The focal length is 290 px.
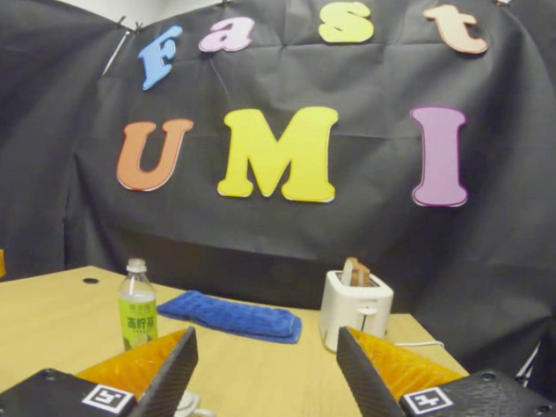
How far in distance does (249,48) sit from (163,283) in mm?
961

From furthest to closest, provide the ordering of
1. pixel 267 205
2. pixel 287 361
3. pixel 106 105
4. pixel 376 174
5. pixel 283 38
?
pixel 106 105 → pixel 283 38 → pixel 267 205 → pixel 376 174 → pixel 287 361

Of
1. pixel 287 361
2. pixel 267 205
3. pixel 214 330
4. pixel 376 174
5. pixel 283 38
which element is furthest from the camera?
pixel 283 38

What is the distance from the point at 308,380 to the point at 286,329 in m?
0.17

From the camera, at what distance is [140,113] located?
95.4 cm

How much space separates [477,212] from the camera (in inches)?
22.49

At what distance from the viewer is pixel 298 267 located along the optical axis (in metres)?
0.72

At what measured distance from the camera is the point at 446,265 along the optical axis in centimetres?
60.7

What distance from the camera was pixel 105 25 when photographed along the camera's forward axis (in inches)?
38.69

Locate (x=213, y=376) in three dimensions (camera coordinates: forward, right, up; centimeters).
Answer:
(37.7, -10.3, -30.9)

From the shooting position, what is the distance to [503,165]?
1.784ft

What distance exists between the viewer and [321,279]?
2.311 ft

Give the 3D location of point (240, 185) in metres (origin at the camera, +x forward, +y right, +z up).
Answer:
(0.786, -0.104, 0.074)

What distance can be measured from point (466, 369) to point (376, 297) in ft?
1.53

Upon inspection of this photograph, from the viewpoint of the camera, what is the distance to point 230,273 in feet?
2.51

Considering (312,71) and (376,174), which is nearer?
(376,174)

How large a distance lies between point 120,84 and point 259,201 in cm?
93.4

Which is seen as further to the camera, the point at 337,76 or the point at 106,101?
the point at 106,101

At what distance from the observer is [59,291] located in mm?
595

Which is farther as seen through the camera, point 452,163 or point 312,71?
point 312,71

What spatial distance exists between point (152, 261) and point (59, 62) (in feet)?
3.68

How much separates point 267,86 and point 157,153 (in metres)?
0.44

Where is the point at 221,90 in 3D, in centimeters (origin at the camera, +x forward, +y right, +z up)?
(86.5, -18.8, 44.9)
